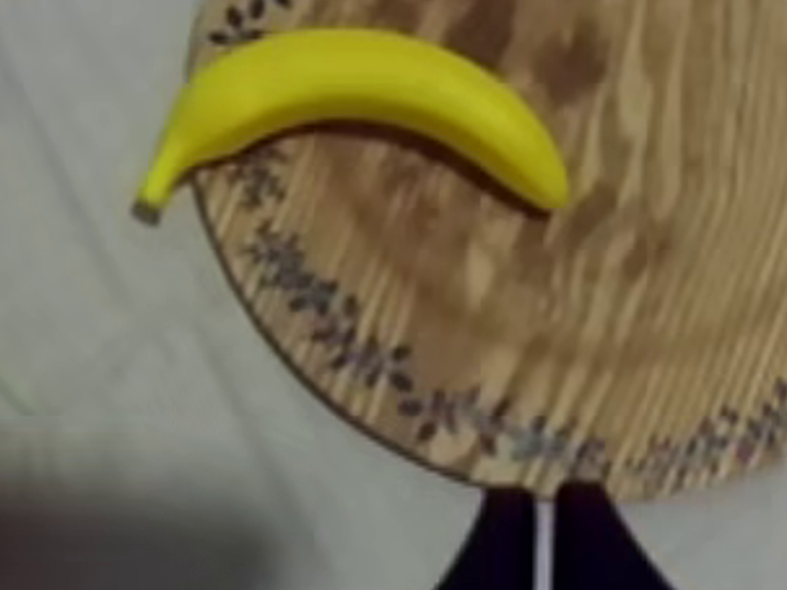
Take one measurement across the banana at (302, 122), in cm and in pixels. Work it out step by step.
Real size ≈ 12.2 cm
Edges: (167, 126), (536, 116)
Size in the image = √((536 - 167)² + (126 - 116)²) = 369 px
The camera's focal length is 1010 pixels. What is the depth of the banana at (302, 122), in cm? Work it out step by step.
Depth = focal length × real size / size in the image = 1010 × 12.2 / 369 = 33.4 cm
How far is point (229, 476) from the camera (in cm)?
32.8
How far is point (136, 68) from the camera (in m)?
0.347
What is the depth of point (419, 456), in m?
0.328
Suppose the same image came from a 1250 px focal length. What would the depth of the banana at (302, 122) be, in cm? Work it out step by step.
Depth = focal length × real size / size in the image = 1250 × 12.2 / 369 = 41.3 cm
